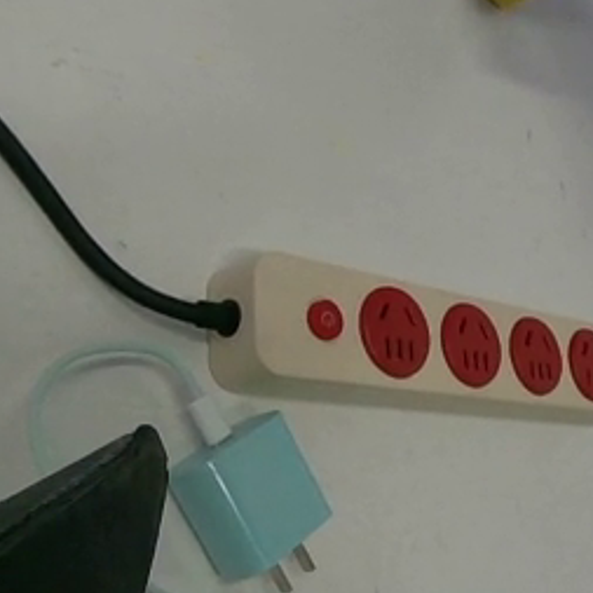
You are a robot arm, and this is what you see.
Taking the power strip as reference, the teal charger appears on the left side in the photo.
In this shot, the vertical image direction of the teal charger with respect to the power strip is down.
